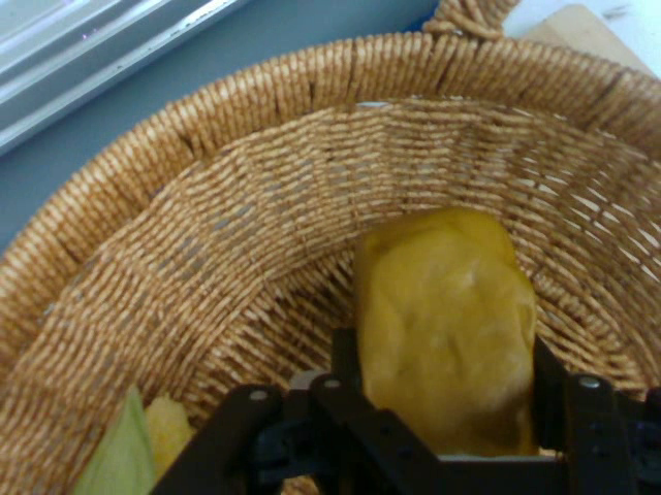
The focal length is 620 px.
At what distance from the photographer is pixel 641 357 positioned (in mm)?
226

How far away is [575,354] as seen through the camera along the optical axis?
0.770ft

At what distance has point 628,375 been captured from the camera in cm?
22.8

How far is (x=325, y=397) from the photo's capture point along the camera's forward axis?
0.125m

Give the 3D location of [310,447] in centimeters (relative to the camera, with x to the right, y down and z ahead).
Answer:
(-0.4, 4.2, 13.2)

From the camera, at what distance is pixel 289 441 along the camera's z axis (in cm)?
12.9

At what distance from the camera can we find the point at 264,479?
12.7cm

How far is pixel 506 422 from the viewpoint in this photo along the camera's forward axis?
143 mm

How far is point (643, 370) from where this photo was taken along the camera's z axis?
0.741ft

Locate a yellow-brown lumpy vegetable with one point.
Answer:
[447, 330]
